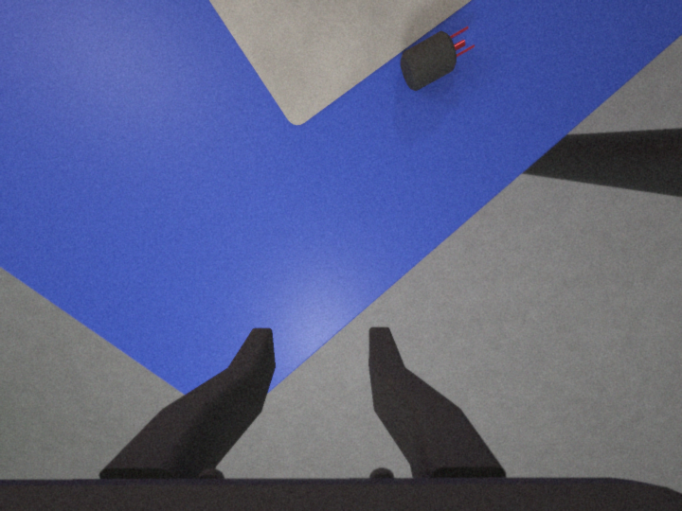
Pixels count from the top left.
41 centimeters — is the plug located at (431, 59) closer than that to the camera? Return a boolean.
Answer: true
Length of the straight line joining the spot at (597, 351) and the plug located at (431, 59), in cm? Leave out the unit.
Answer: 164.0
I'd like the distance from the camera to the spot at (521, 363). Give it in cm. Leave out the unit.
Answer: 138.4
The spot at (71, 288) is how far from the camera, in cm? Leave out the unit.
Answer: 31.8
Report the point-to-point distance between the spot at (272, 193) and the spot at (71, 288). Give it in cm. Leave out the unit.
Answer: 23.0
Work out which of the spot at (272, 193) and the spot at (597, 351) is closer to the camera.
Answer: spot at (272, 193)
